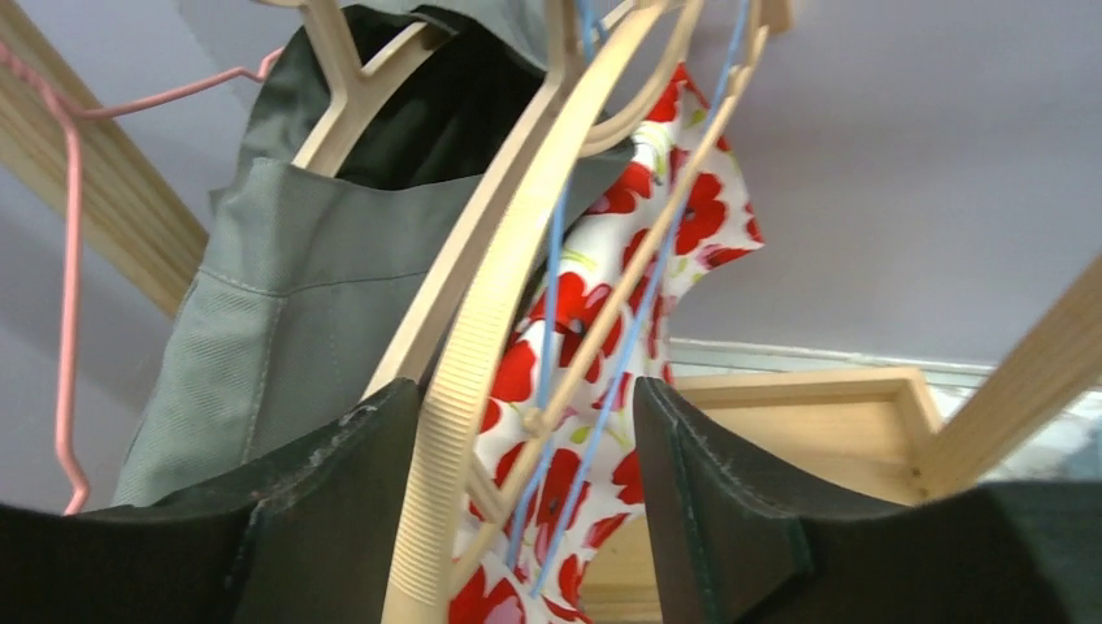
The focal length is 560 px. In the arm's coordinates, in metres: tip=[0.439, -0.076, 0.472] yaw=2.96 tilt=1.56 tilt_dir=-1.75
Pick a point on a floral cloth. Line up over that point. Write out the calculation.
Floral cloth: at (717, 228)
Spot straight below the gripper: (576, 597)
Error right in the picture ~ 0.123 m
Error up in the picture ~ 0.260 m
Picture right, in the arm's axes = (cos(yaw), sin(yaw)) = (cos(2.96), sin(2.96)) = (-0.984, 0.181)
Picture up, in the arm's axes = (-sin(yaw), cos(yaw)) = (-0.181, -0.984)
Move = error right * picture right + error up * picture up = 0.123 * (-0.984, 0.181) + 0.260 * (-0.181, -0.984) = (-0.168, -0.234) m
Target = tip + move = (0.439, -0.076) + (-0.168, -0.234) = (0.271, -0.310) m
Length of the move = sqrt((-0.168)**2 + (-0.234)**2) = 0.288 m
Lined up already (within 0.02 m)? 0.288 >= 0.02, so no
